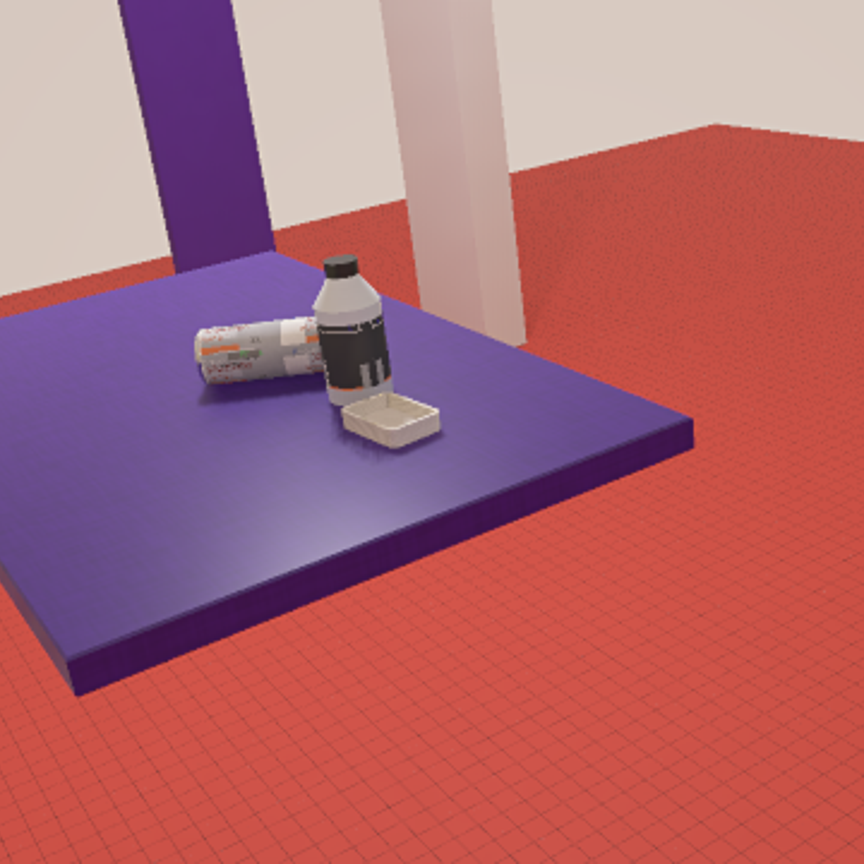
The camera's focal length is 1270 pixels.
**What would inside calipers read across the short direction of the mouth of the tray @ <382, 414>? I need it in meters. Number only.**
0.05

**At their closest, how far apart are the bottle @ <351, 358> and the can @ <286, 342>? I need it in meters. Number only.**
0.03

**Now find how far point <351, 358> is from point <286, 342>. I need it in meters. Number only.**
0.11

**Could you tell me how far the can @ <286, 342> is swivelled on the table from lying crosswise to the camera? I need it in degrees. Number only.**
1

